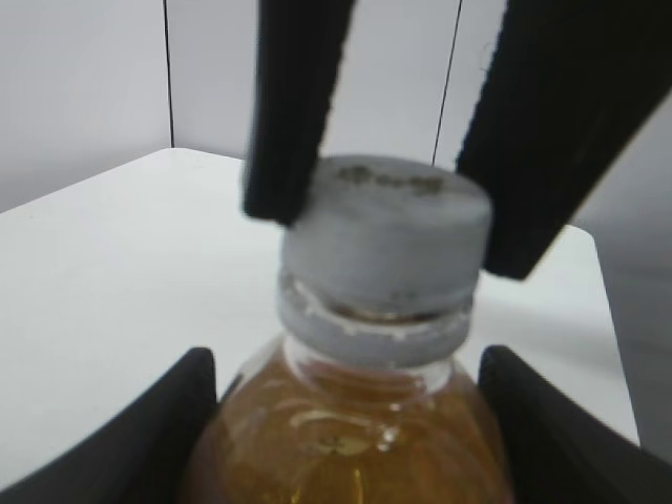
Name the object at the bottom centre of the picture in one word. Bottle
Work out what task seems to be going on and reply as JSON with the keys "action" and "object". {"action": "gripping or twisting the cap", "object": "bottle"}
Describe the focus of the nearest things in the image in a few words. Soft and blurry up close.
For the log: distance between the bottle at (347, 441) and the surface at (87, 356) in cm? 31.3
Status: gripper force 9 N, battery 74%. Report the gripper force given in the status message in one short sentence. The gripper force is 9 N.
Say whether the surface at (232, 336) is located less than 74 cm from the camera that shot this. Yes
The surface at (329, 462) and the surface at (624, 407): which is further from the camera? surface at (624, 407)
